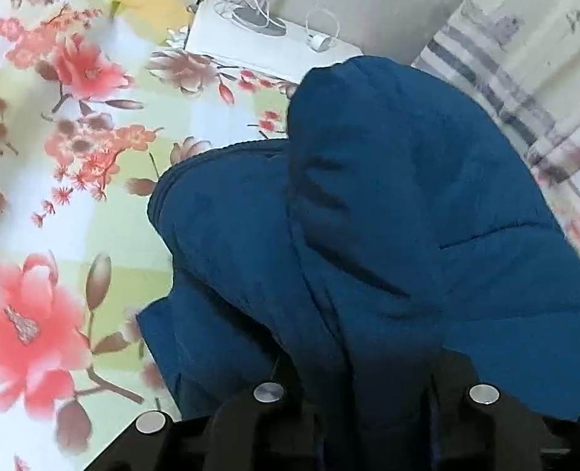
The camera is separated from pixel 338,43 by 39.7 in.
As for pixel 310,466 and pixel 161,51, the farther away is pixel 161,51.
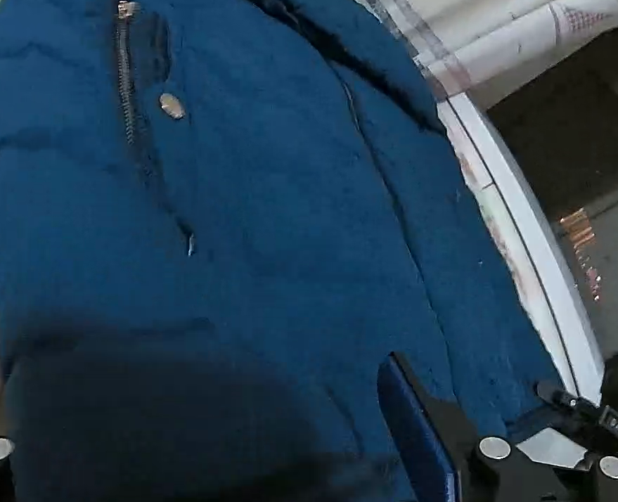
The camera is separated from pixel 576,31 by 25.3 in.
As for pixel 548,131 and pixel 348,224, the farther away is pixel 548,131.
